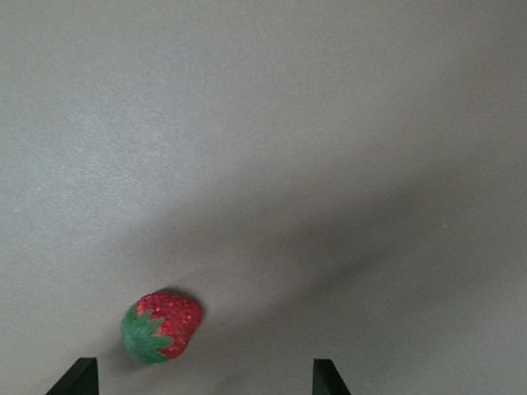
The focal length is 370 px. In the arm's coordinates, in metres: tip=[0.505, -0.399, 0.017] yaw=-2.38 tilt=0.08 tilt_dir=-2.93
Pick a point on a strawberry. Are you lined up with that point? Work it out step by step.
Strawberry: pixel (162, 326)
Spot straight below the gripper: (206, 343)
Gap right in the image ~ -0.019 m
Gap up in the image ~ 0.016 m
Image right, in the arm's axes = (cos(yaw), sin(yaw)) = (cos(-2.38), sin(-2.38)) = (-0.724, -0.690)
Image up, in the arm's axes = (-sin(yaw), cos(yaw)) = (0.690, -0.724)
Move = gap right * image right + gap up * image up = -0.019 * (-0.724, -0.690) + 0.016 * (0.690, -0.724) = (0.025, 0.002) m
New position = tip + move = (0.505, -0.399) + (0.025, 0.002) = (0.530, -0.397) m
Distance to move = sqrt(0.025**2 + 0.002**2) = 0.025 m
Lined up (within 0.02 m)? 0.025 >= 0.02, so no
